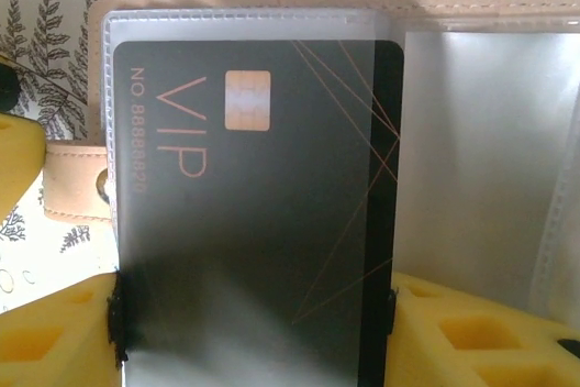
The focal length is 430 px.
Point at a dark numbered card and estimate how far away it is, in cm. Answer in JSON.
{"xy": [257, 148], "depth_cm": 7.9}
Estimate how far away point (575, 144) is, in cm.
8.1
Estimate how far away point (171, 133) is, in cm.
8.2
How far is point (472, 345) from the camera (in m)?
0.07
